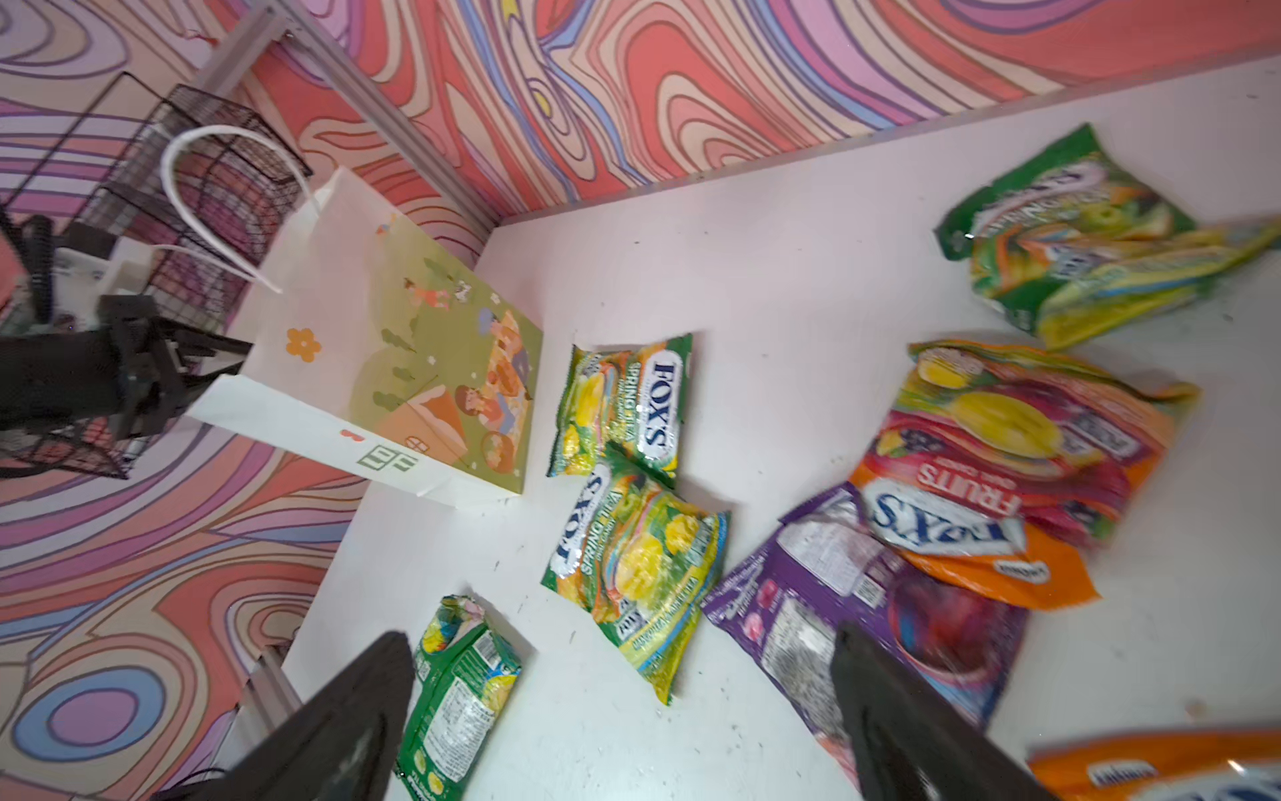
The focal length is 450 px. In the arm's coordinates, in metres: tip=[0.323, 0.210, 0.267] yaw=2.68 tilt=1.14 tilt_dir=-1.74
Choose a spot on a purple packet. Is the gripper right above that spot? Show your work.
Purple packet: at (820, 577)
Spot straight below the gripper: (819, 690)
Error right in the picture ~ 0.018 m
Error up in the picture ~ 0.052 m
Picture right, in the arm's axes = (cos(yaw), sin(yaw)) = (cos(2.68), sin(2.68)) = (-0.895, 0.445)
Picture up, in the arm's axes = (-sin(yaw), cos(yaw)) = (-0.445, -0.895)
Move = error right * picture right + error up * picture up = 0.018 * (-0.895, 0.445) + 0.052 * (-0.445, -0.895) = (-0.039, -0.039) m
New position = tip + move = (0.323, 0.210) + (-0.039, -0.039) = (0.284, 0.171) m
Length of the move = sqrt((-0.039)**2 + (-0.039)**2) = 0.055 m
Lined up (within 0.02 m)? 0.055 >= 0.02, so no
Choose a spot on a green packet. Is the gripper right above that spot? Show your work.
Green packet: at (624, 393)
Spot straight below the gripper: (819, 690)
Error right in the picture ~ -0.114 m
Error up in the picture ~ 0.225 m
Picture right, in the arm's axes = (cos(yaw), sin(yaw)) = (cos(2.68), sin(2.68)) = (-0.895, 0.445)
Picture up, in the arm's axes = (-sin(yaw), cos(yaw)) = (-0.445, -0.895)
Move = error right * picture right + error up * picture up = -0.114 * (-0.895, 0.445) + 0.225 * (-0.445, -0.895) = (0.002, -0.252) m
New position = tip + move = (0.323, 0.210) + (0.002, -0.252) = (0.325, -0.042) m
Length of the move = sqrt(0.002**2 + (-0.252)**2) = 0.252 m
Lined up (within 0.02 m)? 0.252 >= 0.02, so no
